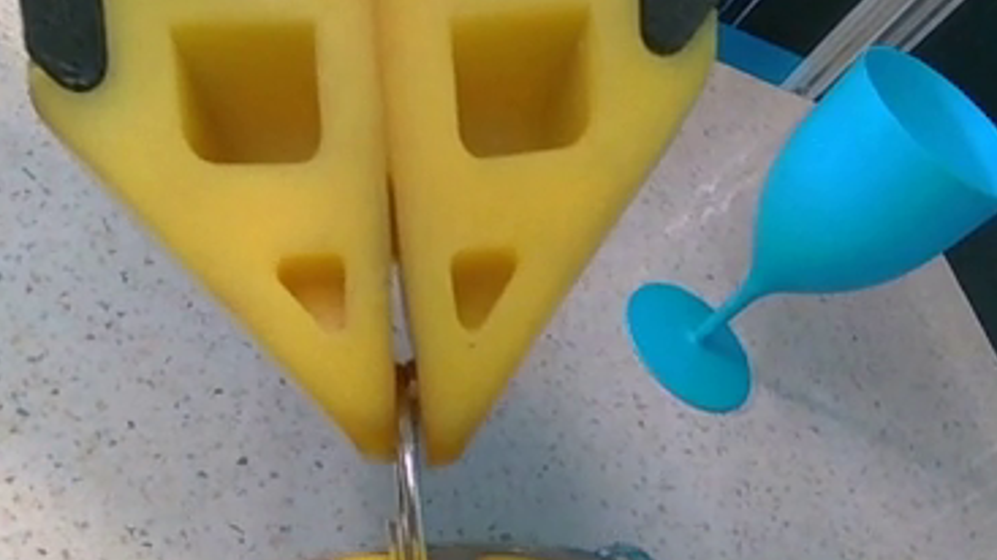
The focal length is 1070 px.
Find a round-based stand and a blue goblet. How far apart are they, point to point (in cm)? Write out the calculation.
Round-based stand: at (707, 373), depth ≈ 51.7 cm
Blue goblet: at (895, 164), depth ≈ 39.9 cm
Offset across the image ≈ 10.4 cm
Depth offset = 51.7 - 39.9 = 11.8 cm
Distance = √(offset across the image² + depth offset²) = √(10.4² + 11.8²) = 15.7 cm
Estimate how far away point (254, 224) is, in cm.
7.8
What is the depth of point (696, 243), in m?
0.592
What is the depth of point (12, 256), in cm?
37.1
